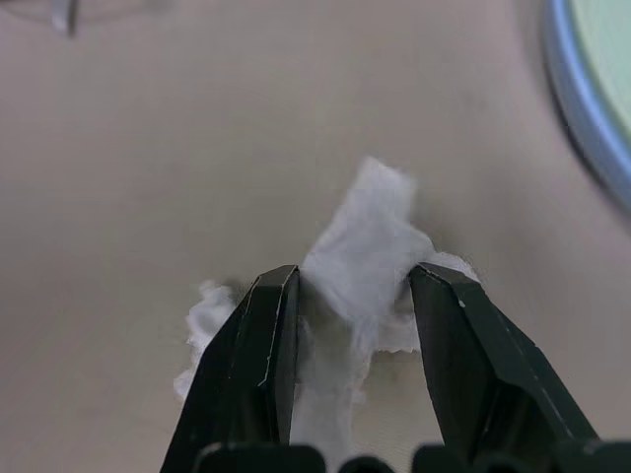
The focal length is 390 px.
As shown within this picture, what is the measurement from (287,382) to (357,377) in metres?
0.024

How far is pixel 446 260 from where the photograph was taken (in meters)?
0.096

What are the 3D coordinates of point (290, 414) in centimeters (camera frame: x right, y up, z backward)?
(-0.4, -3.6, -7.9)

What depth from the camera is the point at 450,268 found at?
3.37 inches

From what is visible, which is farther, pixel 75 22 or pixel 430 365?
pixel 75 22

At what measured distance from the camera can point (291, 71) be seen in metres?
0.130

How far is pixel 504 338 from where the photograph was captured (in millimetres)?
66

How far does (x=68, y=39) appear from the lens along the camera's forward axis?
126 millimetres

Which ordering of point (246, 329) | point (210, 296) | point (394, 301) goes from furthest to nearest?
point (210, 296), point (394, 301), point (246, 329)

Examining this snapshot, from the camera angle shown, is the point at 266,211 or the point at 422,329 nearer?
the point at 422,329

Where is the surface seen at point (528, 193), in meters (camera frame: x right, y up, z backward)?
(0.074, 0.014, -0.130)

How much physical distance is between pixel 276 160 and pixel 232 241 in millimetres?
30

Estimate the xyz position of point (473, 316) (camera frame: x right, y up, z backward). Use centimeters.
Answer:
(2.9, -1.5, -7.0)

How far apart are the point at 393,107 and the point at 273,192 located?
51 mm

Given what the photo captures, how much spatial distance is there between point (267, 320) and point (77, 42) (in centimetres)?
11.9

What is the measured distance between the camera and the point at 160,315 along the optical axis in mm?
116

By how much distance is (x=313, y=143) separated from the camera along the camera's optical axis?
127 millimetres

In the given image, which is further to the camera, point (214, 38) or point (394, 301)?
point (214, 38)

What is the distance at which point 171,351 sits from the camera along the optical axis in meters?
0.115

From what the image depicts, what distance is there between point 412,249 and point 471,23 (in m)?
0.092

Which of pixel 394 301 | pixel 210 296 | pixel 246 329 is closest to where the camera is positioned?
pixel 246 329

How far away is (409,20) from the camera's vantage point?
13.3 cm
